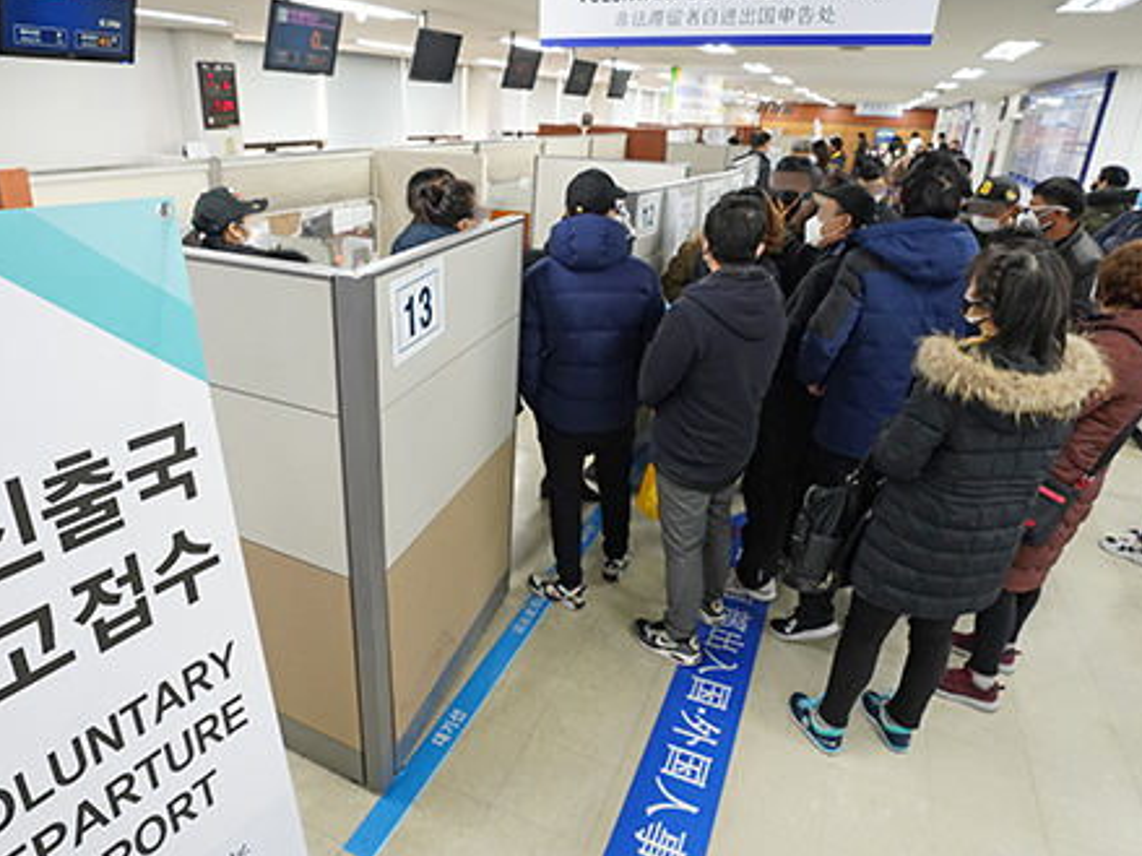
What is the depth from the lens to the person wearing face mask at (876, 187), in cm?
408.2
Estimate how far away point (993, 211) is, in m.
3.545
